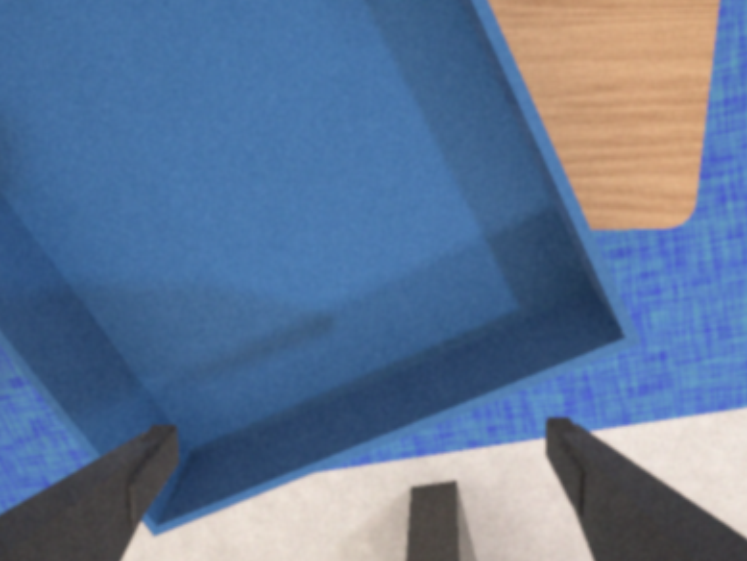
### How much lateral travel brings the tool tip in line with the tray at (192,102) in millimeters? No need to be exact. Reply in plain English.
71 millimeters to the left or so.

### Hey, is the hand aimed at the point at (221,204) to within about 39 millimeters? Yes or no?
No.

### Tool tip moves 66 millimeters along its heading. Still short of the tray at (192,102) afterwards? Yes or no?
Yes.

